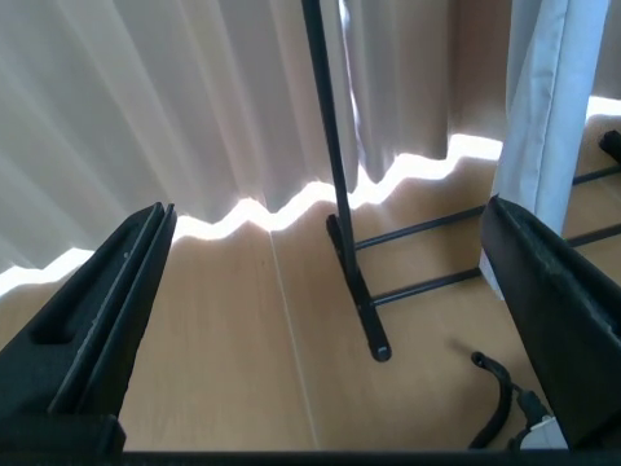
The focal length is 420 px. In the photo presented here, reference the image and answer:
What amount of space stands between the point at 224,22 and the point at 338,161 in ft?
1.074

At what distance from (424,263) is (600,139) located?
587 mm

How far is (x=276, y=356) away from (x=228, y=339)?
0.124 meters

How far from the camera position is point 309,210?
1.145 m

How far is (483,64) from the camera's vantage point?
3.133 ft

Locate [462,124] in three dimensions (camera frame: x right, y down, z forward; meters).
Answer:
(0.378, -0.270, 1.071)

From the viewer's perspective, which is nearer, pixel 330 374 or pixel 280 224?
pixel 330 374

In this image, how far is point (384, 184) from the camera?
3.750ft

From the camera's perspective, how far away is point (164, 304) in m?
1.051

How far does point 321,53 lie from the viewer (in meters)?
0.576

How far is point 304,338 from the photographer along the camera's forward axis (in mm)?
937

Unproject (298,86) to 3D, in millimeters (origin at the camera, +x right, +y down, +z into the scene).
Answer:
(-27, -303, 871)

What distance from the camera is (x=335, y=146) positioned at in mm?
701

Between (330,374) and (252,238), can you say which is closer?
(330,374)

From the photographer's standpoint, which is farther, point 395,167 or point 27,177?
point 395,167

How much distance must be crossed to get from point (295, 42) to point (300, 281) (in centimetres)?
52.9

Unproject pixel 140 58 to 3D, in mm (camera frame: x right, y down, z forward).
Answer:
(-313, -319, 761)

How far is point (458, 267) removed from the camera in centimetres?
98.1

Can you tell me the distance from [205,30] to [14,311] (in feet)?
3.052

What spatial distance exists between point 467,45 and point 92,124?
0.796 m

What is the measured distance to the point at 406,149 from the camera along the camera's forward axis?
1.092 metres
